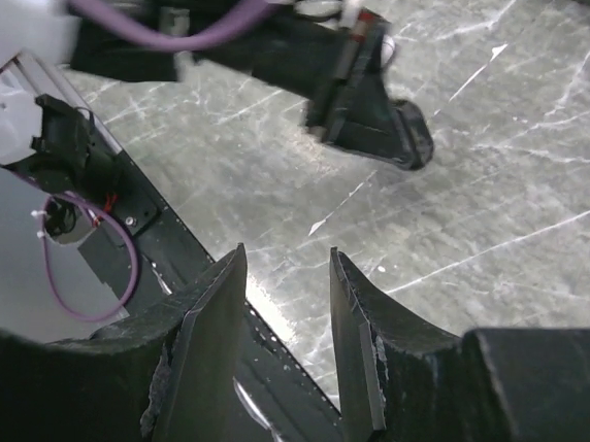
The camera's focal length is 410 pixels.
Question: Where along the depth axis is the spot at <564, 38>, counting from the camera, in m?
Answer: It's about 0.455 metres away.

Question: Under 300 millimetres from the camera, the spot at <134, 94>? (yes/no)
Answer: No.

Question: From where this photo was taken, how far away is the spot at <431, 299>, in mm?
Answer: That's 423 millimetres.

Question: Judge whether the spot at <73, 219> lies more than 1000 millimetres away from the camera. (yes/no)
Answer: No.

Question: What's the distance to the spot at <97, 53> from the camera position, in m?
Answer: Approximately 0.265 metres.

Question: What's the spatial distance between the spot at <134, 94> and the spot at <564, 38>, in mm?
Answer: Close to 557 millimetres.

